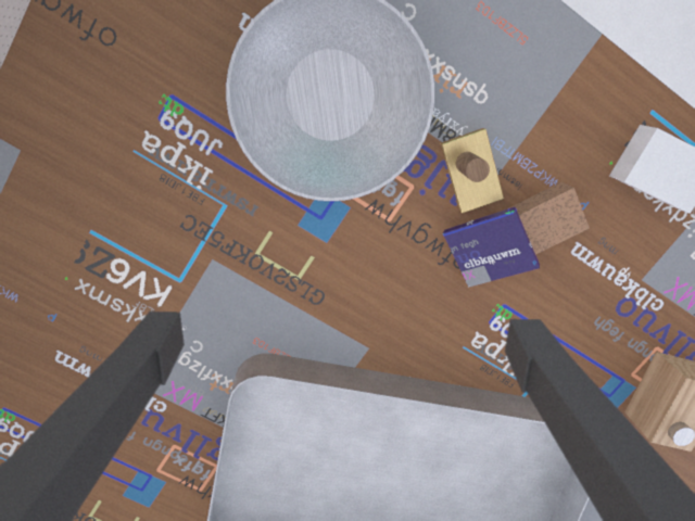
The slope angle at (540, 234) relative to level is 0°.
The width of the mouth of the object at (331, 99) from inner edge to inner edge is 0.164 m.
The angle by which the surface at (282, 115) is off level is 39°.
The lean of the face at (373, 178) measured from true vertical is 35°.
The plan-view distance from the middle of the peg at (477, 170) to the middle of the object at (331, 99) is 0.138 m.
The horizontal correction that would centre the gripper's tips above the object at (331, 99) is 0.040 m.
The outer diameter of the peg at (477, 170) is 0.021 m.
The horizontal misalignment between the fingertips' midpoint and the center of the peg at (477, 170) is 0.129 m.
